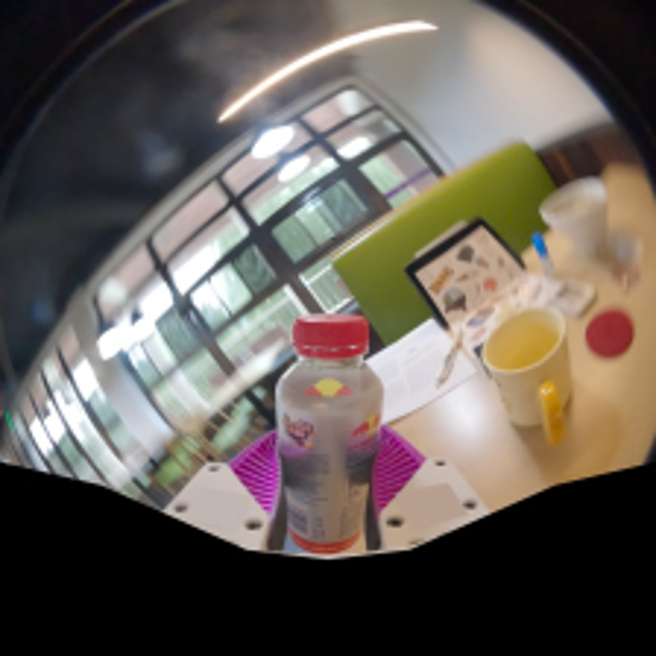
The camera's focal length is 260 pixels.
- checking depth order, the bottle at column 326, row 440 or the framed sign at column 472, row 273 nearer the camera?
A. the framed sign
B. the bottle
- B. the bottle
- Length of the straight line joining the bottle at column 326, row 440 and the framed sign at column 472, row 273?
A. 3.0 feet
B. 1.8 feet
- B. 1.8 feet
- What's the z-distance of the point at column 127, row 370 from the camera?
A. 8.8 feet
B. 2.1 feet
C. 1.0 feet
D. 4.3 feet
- A. 8.8 feet
